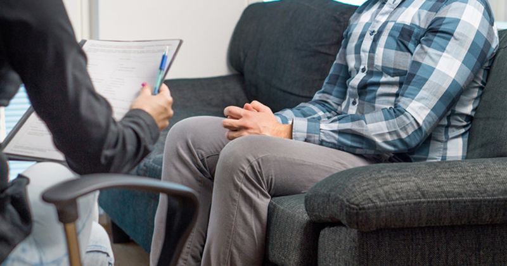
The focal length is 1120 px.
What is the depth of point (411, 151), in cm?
384.2
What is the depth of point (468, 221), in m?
3.25
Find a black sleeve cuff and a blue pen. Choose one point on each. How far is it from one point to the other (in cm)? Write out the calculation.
Black sleeve cuff: pixel (145, 122), depth ≈ 274.1 cm
Blue pen: pixel (161, 71), depth ≈ 290.5 cm
Gap across the image ≈ 13.5 cm
Depth gap = 290.5 - 274.1 = 16.4 cm
Distance = √(gap across the image² + depth gap²) = √(13.5² + 16.4²) = 21.2 cm
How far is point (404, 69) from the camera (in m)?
3.87
